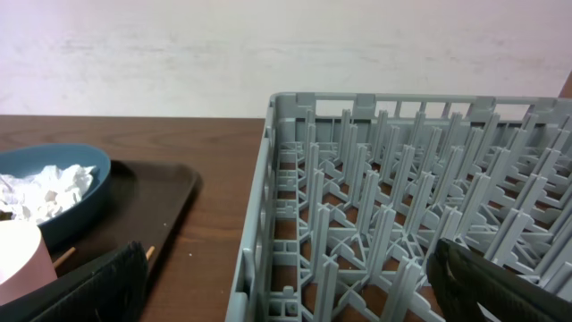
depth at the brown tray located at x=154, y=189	39.9 centimeters
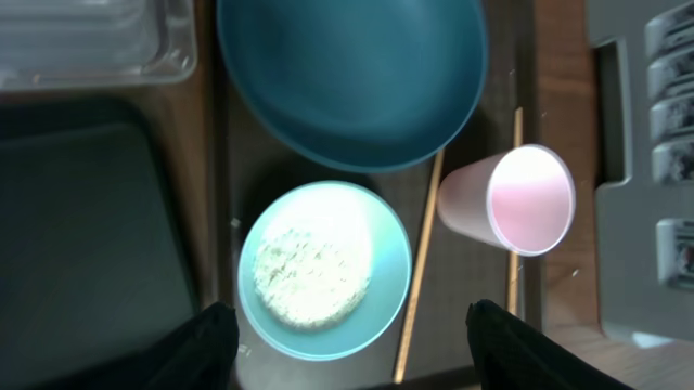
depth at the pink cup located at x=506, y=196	29.9 centimeters
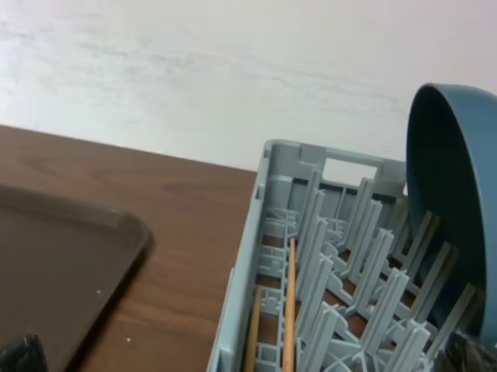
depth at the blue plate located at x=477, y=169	21.4 centimeters
